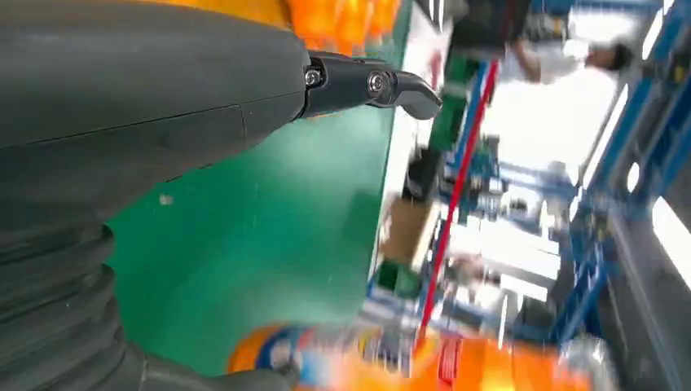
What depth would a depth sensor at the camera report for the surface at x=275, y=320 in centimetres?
roughly 59.9 centimeters
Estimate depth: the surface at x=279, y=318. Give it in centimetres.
roughly 61.3 centimeters
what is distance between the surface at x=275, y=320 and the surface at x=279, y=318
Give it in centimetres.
roughly 1.4 centimeters
